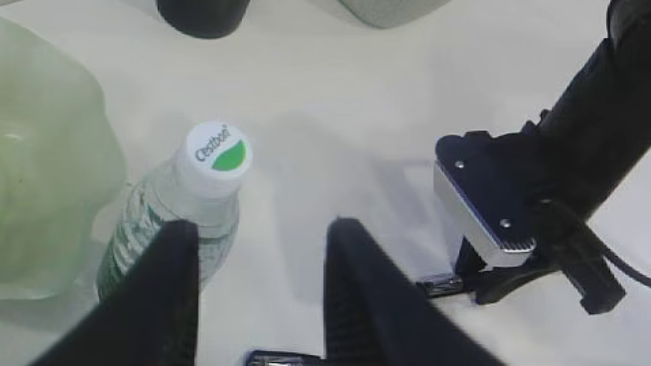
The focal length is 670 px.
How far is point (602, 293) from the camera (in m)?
0.379
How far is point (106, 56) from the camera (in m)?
0.532
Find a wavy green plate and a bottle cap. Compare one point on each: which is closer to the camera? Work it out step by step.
Wavy green plate: pixel (37, 162), depth: about 44.7 cm
Bottle cap: pixel (215, 155), depth: about 28.6 cm
Depths: 28.6 < 44.7
Answer: bottle cap
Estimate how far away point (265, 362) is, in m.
0.417
